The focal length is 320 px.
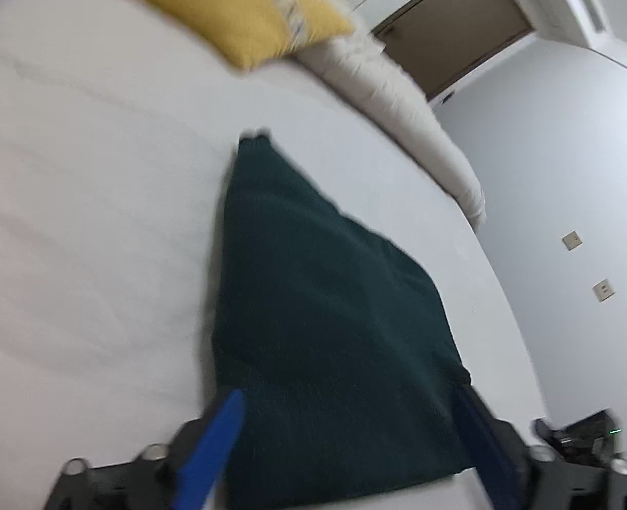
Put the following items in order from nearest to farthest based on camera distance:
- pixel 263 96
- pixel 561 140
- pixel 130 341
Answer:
pixel 130 341
pixel 263 96
pixel 561 140

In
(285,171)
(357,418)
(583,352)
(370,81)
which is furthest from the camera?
(583,352)

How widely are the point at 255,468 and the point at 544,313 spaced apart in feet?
4.962

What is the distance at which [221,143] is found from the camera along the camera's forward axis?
26.8 centimetres

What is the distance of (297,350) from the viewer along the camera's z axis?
163mm

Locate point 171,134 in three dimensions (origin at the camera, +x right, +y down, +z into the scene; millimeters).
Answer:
(-117, -101, 228)

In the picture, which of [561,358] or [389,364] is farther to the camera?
[561,358]

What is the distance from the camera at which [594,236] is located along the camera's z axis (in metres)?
1.059

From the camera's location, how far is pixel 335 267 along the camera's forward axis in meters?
0.215

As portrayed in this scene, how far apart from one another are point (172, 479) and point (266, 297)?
0.119m

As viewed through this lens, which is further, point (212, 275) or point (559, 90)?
point (559, 90)

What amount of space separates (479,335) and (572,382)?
1033mm

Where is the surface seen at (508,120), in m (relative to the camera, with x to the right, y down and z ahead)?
(1.307, -0.998, 1.749)

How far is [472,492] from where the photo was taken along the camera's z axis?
0.699 feet

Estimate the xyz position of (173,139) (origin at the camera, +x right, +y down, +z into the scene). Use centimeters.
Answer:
(-11.4, -9.6, 22.6)

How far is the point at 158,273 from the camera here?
0.154 m

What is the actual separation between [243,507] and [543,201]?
6.012 feet

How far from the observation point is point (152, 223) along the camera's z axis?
0.169 metres

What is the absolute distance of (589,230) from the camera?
43.06 inches

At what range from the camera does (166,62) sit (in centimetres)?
29.7

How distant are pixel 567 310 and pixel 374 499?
1.435m

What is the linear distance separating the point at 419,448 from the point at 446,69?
2.872 meters

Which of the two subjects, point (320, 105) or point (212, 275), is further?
point (320, 105)
